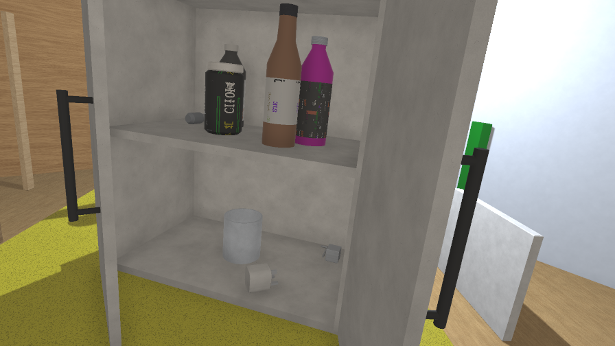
**Question:** From this vantage point, how far off is the point at 251,254 in centimetres?
**Answer:** about 70.6 centimetres

**Question:** Looking at this photo, what's the depth of the bottle located at 314,95 in centimetres?
**Answer:** about 59.1 centimetres

**Question:** Camera-to-point at 55,240 range in centimetres?
**Answer:** about 74.6 centimetres

**Question:** farther from camera: the cube located at 333,253 than the jar located at 224,98? True or false?
**Answer:** true

